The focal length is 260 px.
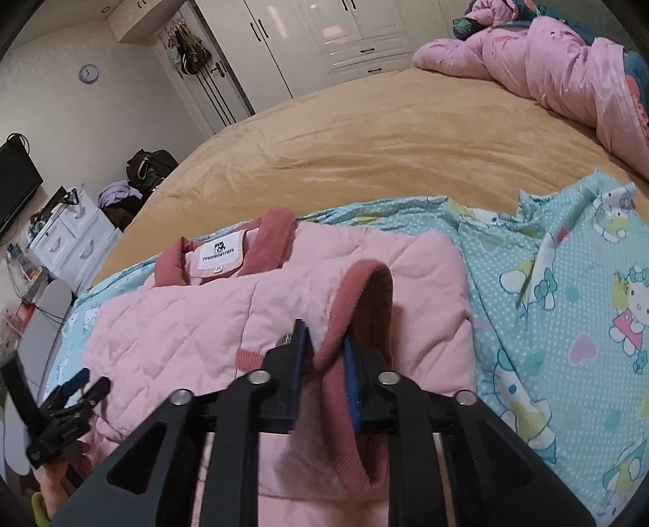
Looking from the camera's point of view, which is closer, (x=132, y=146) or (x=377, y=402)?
(x=377, y=402)

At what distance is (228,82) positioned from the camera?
2066 mm

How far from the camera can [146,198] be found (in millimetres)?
1435

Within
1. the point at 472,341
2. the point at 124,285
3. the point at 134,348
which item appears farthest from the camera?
the point at 124,285

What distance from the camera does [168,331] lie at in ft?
0.636

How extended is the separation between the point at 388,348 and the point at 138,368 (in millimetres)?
225

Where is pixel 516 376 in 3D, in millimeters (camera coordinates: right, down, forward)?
(136, 80, 130)

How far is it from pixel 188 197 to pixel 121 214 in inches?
43.62

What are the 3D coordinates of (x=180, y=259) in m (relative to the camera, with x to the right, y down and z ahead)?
(-0.218, -0.007, 0.345)

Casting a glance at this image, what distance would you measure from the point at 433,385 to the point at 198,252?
341 millimetres

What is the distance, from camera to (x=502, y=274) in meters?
0.196

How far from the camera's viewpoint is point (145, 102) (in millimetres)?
1822

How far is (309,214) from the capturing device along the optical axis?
36.7 cm

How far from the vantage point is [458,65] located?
2.319 feet

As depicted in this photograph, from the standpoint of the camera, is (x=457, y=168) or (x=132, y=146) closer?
(x=457, y=168)

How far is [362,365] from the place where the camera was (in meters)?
0.088

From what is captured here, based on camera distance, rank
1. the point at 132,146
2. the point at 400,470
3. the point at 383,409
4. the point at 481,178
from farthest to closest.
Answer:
the point at 132,146 → the point at 481,178 → the point at 383,409 → the point at 400,470

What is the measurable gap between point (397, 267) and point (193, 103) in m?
3.436

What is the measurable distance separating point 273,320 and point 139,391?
0.157 meters

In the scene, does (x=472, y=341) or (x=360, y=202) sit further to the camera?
(x=360, y=202)

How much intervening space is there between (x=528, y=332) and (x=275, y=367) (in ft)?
0.617

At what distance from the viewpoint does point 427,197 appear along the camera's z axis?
0.953ft

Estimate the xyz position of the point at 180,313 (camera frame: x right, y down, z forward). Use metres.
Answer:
(-0.129, 0.045, 0.200)
